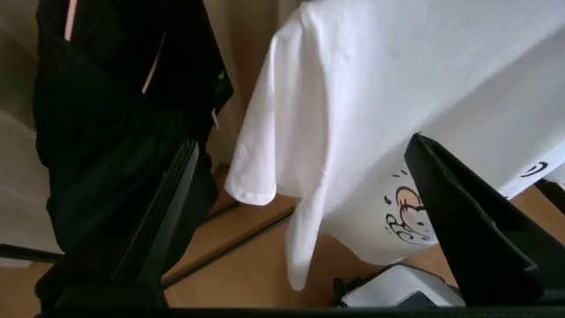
Along the camera's viewing axis, pixel [268, 245] is 121.1 centimeters out.
Along the camera's viewing axis, pixel [74, 215] is 25.0 centimeters out.
Along the camera's viewing axis, pixel [72, 177] is 25.3 centimeters out.
Along the camera's viewing axis, pixel [319, 283] is 112.5 centimeters out.
Along the camera's viewing axis, pixel [112, 159] is 27.7 centimeters out.
